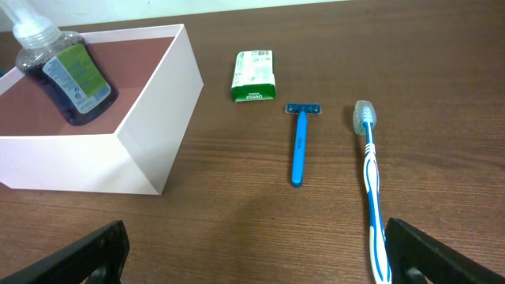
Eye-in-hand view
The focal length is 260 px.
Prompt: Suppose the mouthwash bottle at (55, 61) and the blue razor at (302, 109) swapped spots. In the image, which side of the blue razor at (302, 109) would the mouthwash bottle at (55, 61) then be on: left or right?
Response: right

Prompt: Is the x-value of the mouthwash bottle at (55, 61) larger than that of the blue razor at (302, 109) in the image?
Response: no

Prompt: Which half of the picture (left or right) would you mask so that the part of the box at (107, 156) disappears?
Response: left

